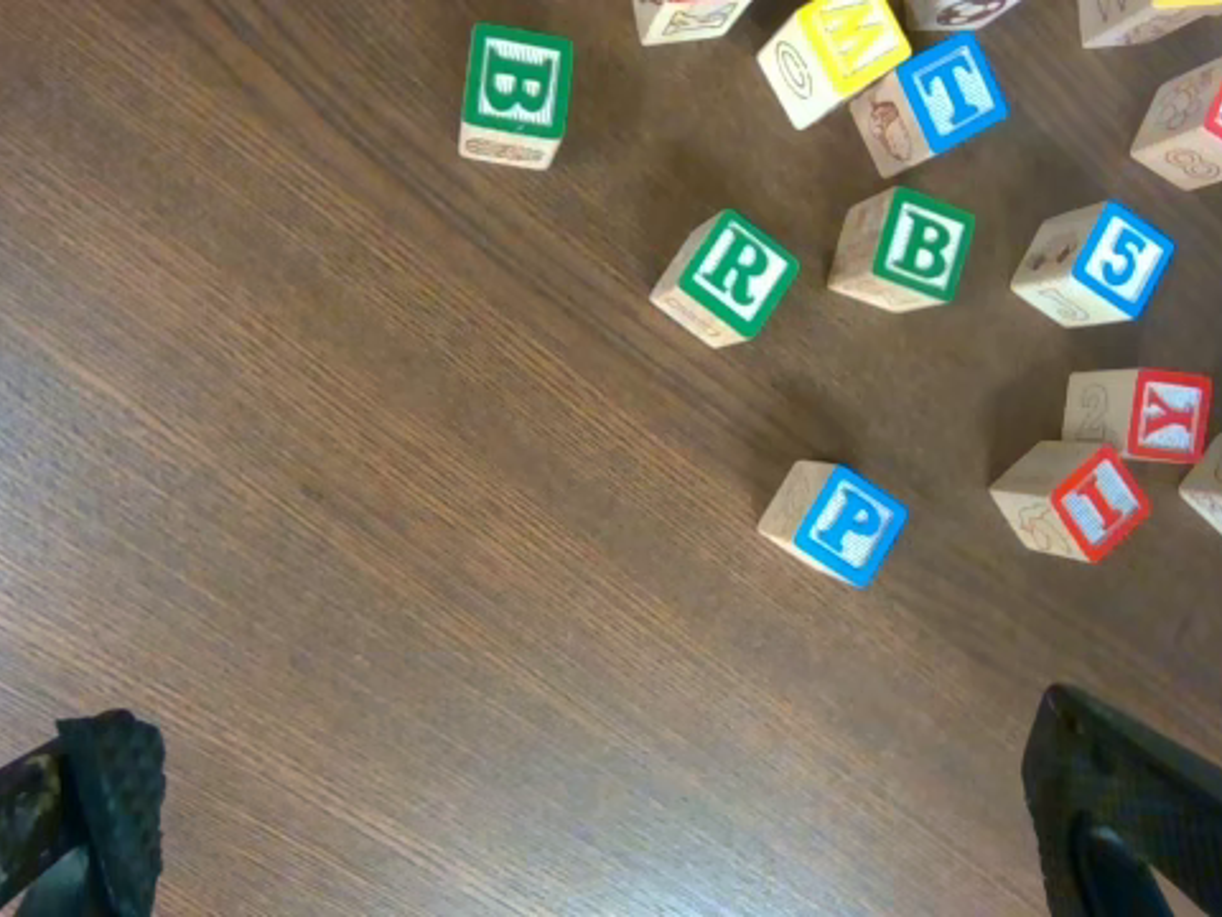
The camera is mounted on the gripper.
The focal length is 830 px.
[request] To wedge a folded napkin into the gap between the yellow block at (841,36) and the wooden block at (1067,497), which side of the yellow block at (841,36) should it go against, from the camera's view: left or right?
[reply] Right.
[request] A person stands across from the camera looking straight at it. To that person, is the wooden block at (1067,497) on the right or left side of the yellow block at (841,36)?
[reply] Left.
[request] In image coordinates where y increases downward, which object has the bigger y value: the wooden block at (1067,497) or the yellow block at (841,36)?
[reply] The wooden block.
